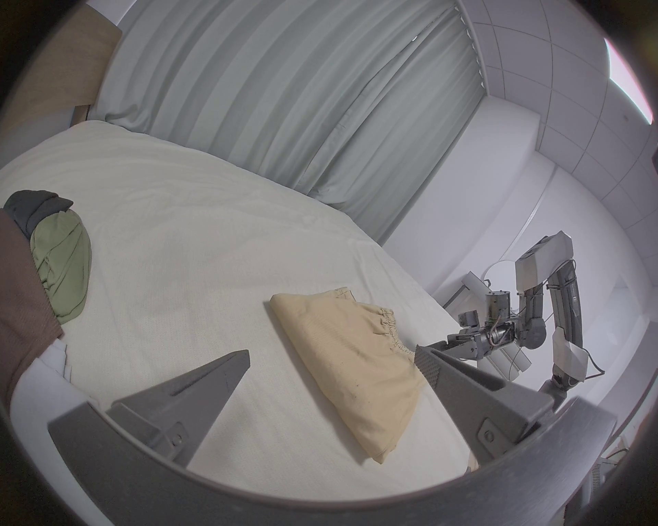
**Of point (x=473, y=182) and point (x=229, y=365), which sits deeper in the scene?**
Point (x=473, y=182)

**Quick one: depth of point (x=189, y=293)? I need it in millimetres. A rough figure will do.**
191 mm

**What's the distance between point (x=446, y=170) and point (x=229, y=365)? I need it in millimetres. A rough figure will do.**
2451 mm

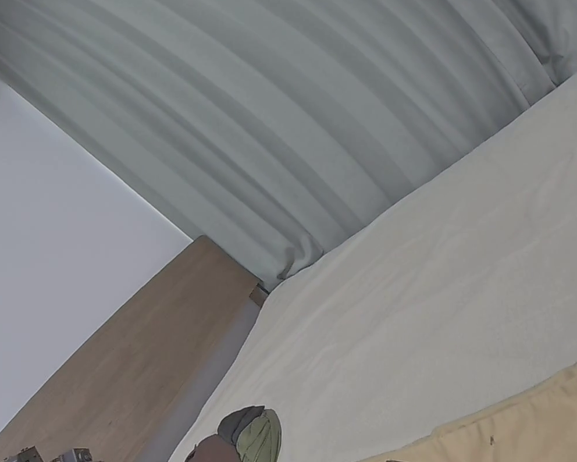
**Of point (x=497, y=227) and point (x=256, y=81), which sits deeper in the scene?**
Point (x=256, y=81)

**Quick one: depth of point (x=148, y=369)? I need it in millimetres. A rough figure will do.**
936 mm

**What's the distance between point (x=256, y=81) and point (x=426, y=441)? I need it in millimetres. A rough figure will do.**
1217 mm

